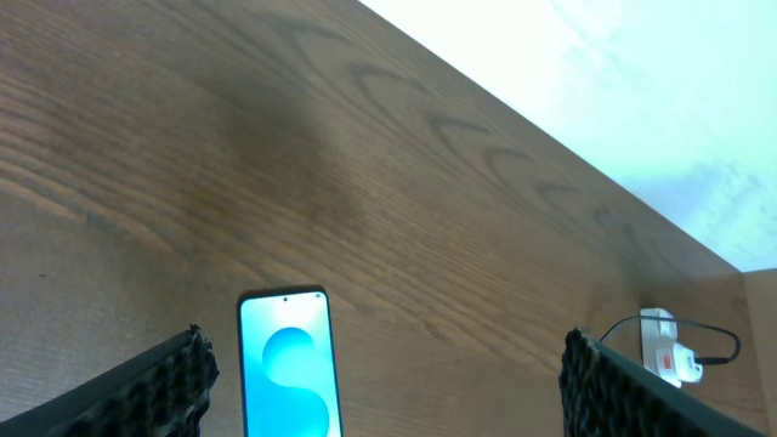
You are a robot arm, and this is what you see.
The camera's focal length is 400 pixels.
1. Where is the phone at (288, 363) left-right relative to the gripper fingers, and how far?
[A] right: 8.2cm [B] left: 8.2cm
[B]
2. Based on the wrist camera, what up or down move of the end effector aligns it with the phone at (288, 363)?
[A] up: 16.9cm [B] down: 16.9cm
[B]
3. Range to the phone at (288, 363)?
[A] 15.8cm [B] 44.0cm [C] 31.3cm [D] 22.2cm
[C]
